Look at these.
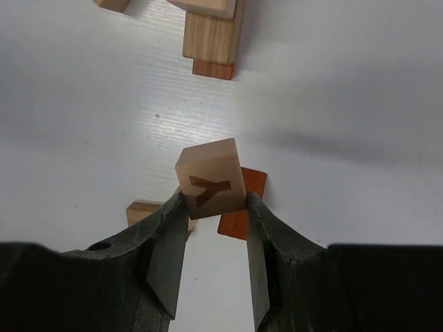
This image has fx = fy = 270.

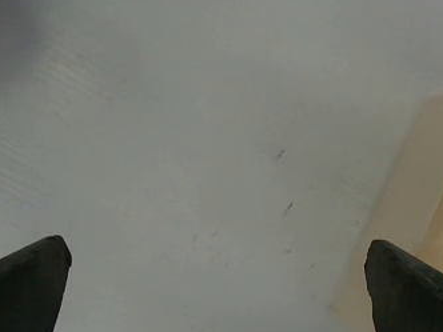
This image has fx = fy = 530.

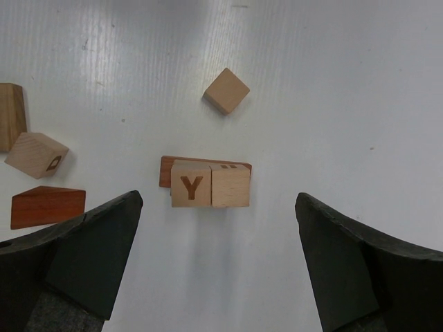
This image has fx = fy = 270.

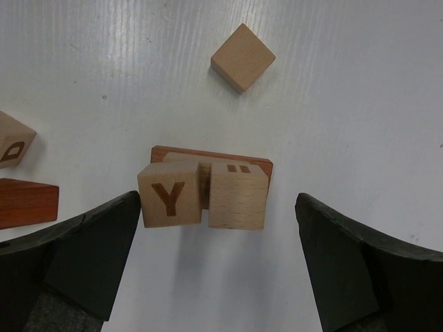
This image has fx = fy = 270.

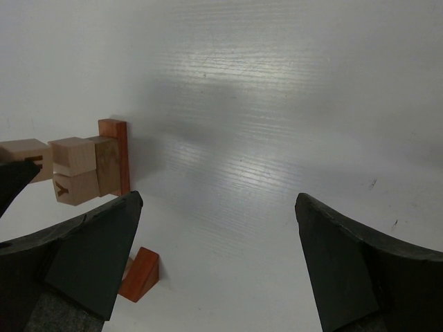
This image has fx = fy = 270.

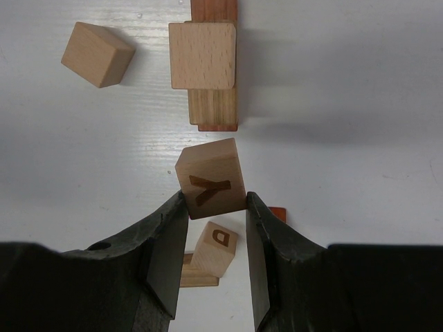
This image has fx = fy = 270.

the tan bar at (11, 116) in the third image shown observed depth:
23.7 cm
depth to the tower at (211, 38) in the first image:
16.2 cm
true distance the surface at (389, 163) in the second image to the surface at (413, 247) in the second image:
8.1 cm
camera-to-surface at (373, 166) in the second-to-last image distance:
20.5 cm
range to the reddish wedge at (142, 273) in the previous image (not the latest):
33.1 cm
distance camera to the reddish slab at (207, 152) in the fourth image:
20.7 cm
